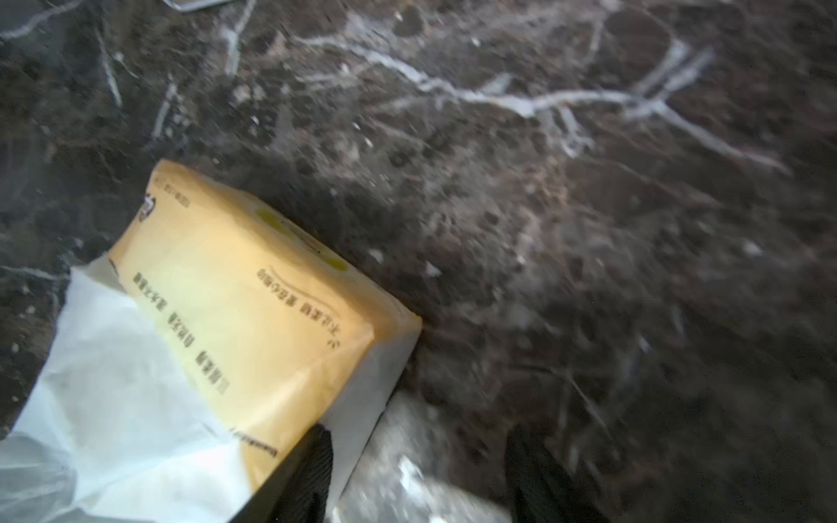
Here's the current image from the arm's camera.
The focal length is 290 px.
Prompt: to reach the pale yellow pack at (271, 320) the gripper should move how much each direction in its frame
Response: left 1.8 in; up 1.3 in; forward 0.6 in

